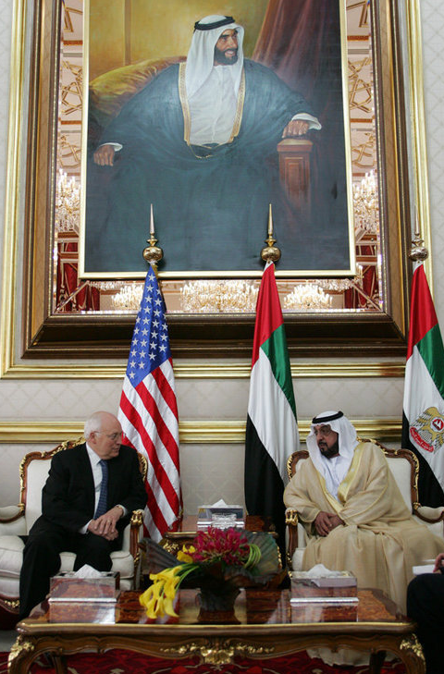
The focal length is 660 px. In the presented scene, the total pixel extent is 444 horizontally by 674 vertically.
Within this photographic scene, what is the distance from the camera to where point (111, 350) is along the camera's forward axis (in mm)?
5003

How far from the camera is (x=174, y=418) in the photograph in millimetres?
4727

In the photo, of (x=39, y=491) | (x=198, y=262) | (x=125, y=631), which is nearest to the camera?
(x=125, y=631)

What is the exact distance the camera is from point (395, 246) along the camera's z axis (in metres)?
5.20

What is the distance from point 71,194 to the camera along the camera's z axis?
522cm

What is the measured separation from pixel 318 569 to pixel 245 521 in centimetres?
125

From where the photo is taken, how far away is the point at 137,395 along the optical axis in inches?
184

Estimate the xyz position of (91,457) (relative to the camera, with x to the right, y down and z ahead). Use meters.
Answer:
(-0.81, 0.74, 4.08)

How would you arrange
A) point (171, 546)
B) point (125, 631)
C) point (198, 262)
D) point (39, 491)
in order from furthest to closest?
1. point (198, 262)
2. point (39, 491)
3. point (171, 546)
4. point (125, 631)

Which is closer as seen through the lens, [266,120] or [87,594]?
[87,594]

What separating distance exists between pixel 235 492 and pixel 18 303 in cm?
219

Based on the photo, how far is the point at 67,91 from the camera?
5.37 metres

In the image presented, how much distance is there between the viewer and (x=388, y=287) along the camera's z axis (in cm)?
512

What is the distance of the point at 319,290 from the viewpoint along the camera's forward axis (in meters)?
5.13

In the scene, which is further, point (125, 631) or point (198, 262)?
point (198, 262)

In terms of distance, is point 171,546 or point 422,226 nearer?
point 171,546

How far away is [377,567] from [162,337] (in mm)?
2218

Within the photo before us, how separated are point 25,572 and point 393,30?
4.90m

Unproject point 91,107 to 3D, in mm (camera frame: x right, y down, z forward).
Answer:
(-1061, -1858, 5352)

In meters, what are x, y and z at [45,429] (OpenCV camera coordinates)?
(-1.30, 0.69, 4.88)

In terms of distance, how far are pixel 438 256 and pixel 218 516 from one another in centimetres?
275

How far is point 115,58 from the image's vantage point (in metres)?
5.42

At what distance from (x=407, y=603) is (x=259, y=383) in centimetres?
217
